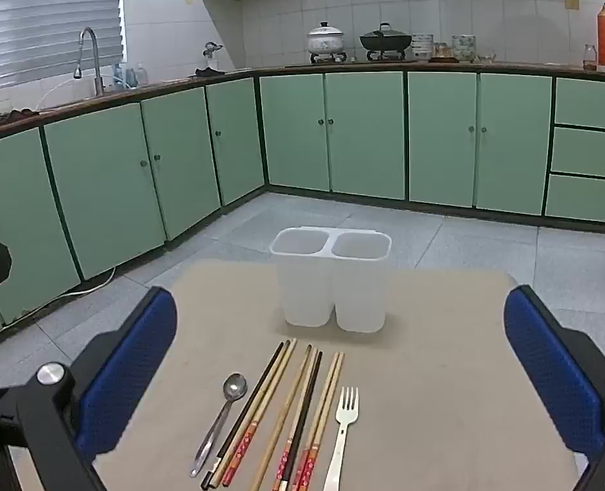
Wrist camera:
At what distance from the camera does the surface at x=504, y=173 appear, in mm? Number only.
1719

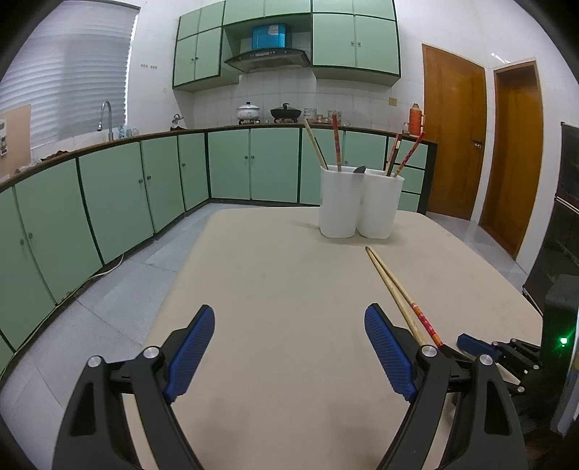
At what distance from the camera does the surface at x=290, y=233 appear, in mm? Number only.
411

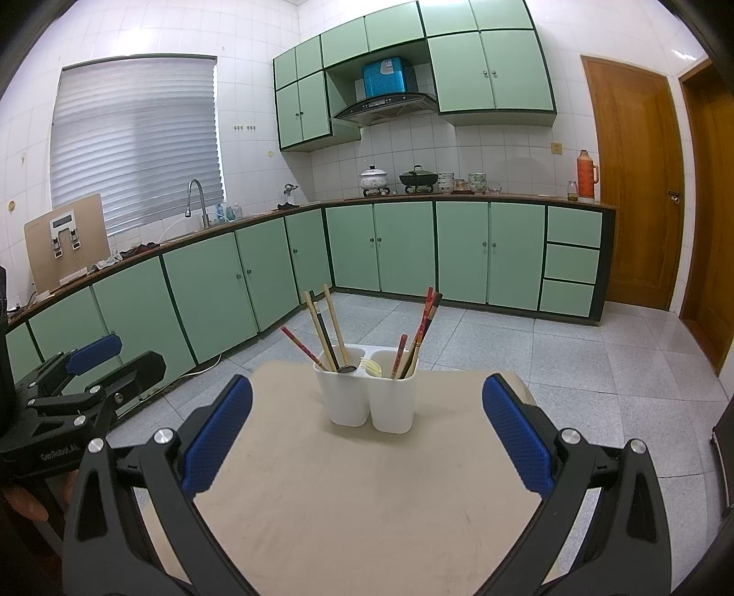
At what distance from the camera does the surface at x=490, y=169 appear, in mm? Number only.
1888

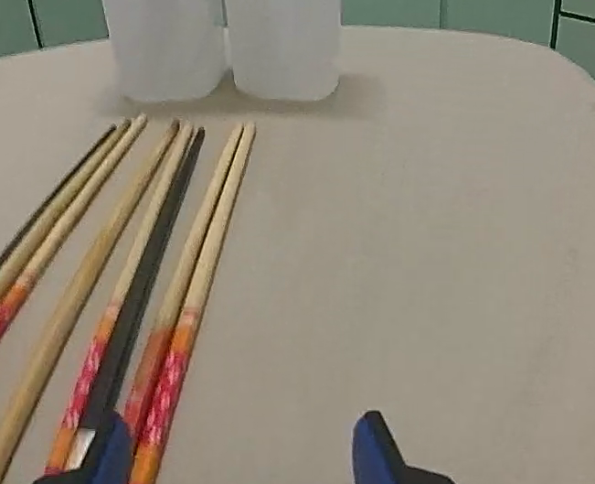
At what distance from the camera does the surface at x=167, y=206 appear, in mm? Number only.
240

